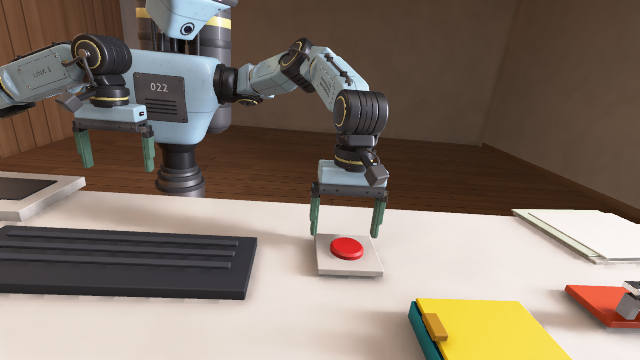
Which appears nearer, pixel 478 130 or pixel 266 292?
pixel 266 292

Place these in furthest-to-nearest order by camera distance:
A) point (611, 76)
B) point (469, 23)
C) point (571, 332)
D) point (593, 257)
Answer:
point (469, 23) → point (611, 76) → point (593, 257) → point (571, 332)

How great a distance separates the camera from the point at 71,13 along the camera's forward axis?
3423 mm

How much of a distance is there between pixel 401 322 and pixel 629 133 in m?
3.978

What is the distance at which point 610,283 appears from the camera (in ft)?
1.819

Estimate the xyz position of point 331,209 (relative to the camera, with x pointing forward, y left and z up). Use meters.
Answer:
(0.728, -0.028, -0.071)

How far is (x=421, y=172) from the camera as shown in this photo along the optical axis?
3579mm

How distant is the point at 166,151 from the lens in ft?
3.257

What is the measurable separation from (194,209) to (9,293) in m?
0.307

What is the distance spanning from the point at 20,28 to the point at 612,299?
4.313 meters

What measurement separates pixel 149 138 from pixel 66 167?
9.241ft

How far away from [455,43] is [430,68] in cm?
51.7

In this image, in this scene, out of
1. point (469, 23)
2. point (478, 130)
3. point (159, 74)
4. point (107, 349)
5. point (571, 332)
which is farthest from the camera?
point (478, 130)

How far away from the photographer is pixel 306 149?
158.97 inches

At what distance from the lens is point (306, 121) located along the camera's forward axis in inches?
200.61

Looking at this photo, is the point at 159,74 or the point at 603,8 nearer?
the point at 159,74

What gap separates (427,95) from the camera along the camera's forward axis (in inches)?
199.75

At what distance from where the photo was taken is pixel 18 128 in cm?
286.2

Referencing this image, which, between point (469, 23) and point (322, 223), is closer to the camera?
point (322, 223)

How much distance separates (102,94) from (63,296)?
345 mm

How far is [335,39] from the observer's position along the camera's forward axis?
4671 mm

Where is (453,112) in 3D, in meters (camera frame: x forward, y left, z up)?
(5.207, -2.301, 1.164)

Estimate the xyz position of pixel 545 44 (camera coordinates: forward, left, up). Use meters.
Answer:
(4.095, -3.057, 1.837)
